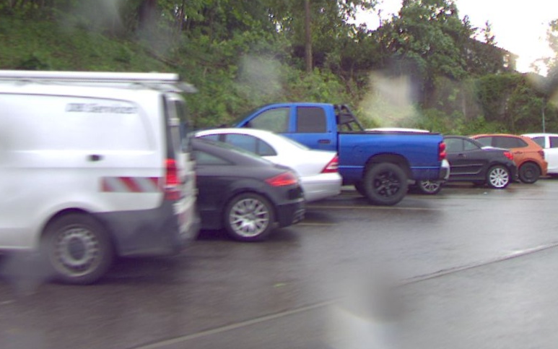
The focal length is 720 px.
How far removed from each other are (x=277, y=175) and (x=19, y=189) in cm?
377

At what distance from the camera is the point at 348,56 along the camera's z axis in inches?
1669

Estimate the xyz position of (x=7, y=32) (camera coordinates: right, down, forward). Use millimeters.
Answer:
(-7367, -3698, 18574)

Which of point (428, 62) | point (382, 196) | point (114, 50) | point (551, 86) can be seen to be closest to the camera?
point (382, 196)

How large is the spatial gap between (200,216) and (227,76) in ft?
54.1

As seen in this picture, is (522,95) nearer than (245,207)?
No

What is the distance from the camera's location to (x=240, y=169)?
9.35 metres

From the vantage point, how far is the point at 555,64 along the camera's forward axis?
35.2 metres

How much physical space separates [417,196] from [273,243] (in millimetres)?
7777

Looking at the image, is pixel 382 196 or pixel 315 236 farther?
pixel 382 196

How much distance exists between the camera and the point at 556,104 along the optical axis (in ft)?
113

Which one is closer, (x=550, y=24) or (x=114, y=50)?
(x=114, y=50)

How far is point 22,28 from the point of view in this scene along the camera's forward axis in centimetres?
2007

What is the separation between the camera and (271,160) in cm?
951

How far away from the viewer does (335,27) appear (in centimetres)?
4178

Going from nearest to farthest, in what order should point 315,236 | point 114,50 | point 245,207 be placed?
point 245,207 → point 315,236 → point 114,50

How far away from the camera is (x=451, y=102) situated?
3930cm

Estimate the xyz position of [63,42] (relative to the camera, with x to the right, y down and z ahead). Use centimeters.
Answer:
(-639, -377, 2048)

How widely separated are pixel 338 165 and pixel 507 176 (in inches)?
281

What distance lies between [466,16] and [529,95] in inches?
323

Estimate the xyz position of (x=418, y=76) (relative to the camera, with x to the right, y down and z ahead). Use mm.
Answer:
(7314, -5030, 39055)

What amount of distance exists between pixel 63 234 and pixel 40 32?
51.1 ft

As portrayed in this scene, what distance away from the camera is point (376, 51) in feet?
133
